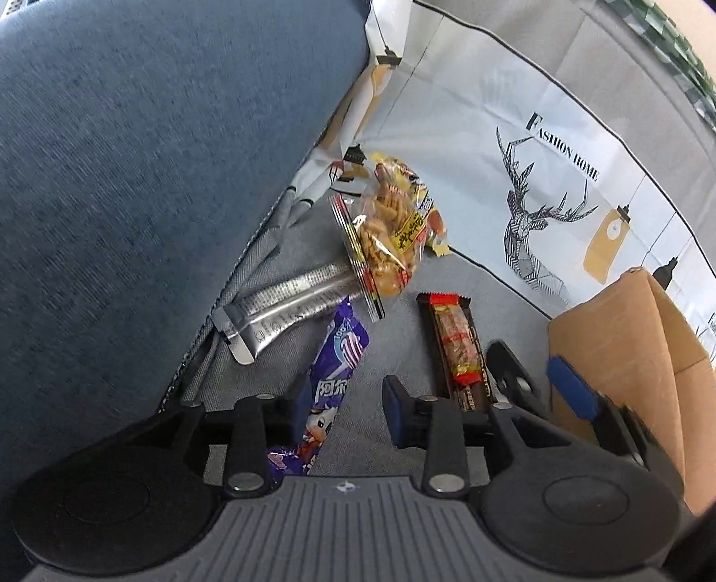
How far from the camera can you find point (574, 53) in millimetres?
295

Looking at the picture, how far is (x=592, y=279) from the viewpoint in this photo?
1.424 ft

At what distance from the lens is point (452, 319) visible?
0.24 metres

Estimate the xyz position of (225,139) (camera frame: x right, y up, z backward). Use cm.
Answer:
(-4.5, 5.3, -10.3)

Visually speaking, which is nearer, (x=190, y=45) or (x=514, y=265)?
(x=190, y=45)

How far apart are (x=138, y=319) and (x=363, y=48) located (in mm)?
292

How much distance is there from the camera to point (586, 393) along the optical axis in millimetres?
178

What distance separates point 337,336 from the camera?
201mm

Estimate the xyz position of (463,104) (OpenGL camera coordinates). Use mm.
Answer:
(131, 229, -361)

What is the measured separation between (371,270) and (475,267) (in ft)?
0.50

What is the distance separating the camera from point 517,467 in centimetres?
5.9

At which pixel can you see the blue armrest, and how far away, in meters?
[128,177], 0.068 meters

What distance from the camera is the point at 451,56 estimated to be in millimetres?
328

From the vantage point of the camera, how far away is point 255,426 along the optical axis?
0.267 feet

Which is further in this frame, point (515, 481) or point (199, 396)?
point (199, 396)

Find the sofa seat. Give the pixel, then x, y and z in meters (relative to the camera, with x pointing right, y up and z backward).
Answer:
(284, 251), at (-0.055, 0.030, -0.251)

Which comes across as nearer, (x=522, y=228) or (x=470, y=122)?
(x=470, y=122)

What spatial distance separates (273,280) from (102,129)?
178 millimetres

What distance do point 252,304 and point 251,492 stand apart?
0.530ft
